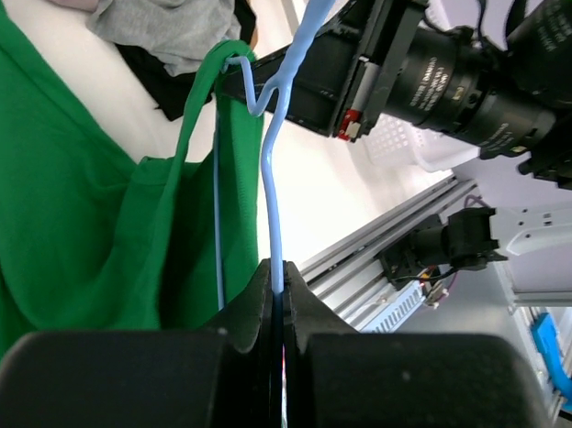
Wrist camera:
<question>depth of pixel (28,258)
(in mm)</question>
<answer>Estimated at 293mm.</answer>
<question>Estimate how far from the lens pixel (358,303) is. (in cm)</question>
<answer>It's roughly 52.2cm from the lens.</answer>
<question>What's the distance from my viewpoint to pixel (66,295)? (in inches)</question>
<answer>Approximately 12.1in.</answer>
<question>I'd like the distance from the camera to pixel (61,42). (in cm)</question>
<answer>35.3cm, roughly.</answer>
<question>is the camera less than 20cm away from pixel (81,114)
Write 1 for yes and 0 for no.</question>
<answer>0</answer>
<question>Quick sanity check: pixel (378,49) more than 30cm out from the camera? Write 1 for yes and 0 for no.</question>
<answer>0</answer>
